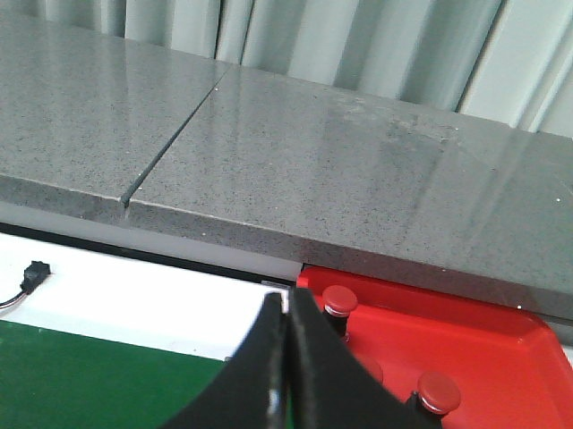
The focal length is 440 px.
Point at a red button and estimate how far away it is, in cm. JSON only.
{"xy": [440, 397], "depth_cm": 38.9}
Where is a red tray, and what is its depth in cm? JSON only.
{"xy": [504, 357], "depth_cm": 54.9}
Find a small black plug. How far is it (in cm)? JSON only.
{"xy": [37, 273], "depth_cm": 50.6}
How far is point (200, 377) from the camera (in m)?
0.37
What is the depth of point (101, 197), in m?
0.51
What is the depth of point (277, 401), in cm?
6.7
